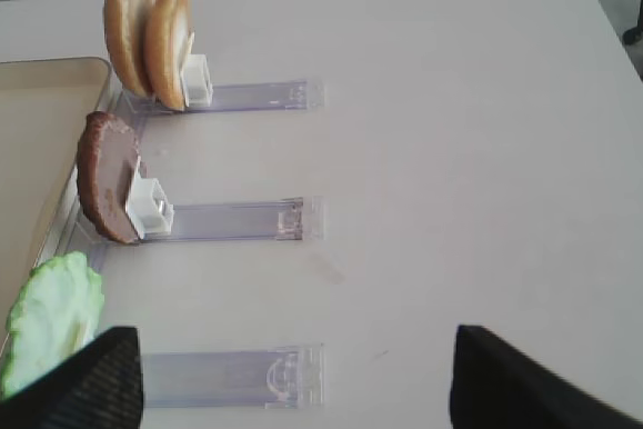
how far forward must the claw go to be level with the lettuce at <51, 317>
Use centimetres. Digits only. 13.2
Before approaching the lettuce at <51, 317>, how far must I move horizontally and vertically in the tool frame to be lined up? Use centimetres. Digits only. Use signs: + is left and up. [11.9, -6.1]
